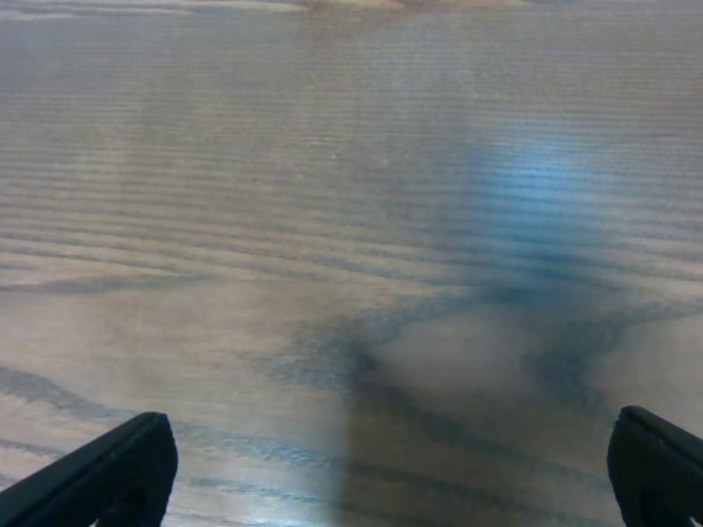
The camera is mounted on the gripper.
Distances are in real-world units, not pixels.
direct distance point [88, 476]–point [274, 274]	14.9 cm
point [88, 476] camera depth	7.4 cm
point [254, 179] distance from viewpoint	24.5 cm
